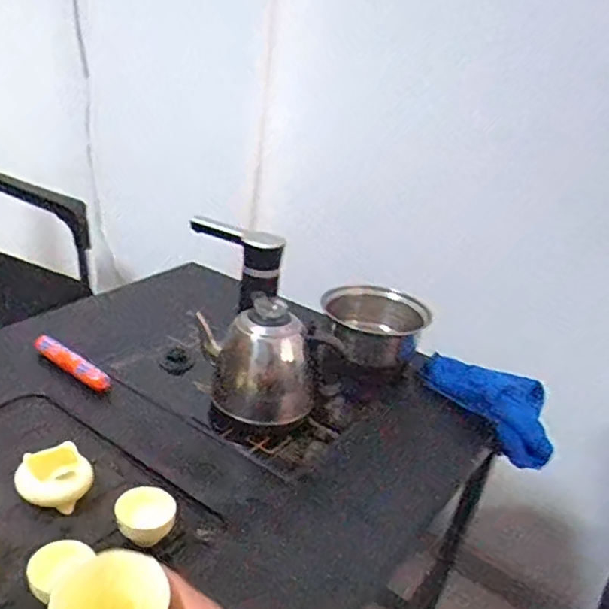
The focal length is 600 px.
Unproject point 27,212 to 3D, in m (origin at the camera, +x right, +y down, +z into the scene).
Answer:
(-0.732, -0.238, 1.538)

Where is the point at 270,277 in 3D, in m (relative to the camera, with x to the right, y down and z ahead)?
(-0.051, -0.033, 0.832)

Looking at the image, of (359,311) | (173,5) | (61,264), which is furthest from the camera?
(61,264)

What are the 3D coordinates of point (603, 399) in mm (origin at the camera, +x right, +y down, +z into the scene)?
(450, 155, 982)

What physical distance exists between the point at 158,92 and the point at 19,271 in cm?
54.2

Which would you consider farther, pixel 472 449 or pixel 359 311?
pixel 359 311

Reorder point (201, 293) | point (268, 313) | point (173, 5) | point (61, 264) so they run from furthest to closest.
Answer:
point (61, 264) > point (173, 5) > point (201, 293) > point (268, 313)

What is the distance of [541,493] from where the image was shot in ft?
3.571

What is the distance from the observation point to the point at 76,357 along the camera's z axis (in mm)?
817

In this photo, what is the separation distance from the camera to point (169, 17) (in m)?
1.467

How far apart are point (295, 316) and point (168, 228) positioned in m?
0.887

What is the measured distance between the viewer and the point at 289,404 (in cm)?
82.4

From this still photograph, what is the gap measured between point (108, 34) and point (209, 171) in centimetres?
40.7

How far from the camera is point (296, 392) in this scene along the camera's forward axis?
82.0 centimetres

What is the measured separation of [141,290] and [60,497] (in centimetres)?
58.7

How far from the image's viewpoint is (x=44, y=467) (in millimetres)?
595

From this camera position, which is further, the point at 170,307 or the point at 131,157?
the point at 131,157

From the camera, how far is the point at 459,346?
1.219 m

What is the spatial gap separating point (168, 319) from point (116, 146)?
701 millimetres

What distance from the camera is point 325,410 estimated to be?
2.770ft

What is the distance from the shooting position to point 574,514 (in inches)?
42.87

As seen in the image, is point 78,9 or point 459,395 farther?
point 78,9

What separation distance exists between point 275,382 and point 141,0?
1103 mm
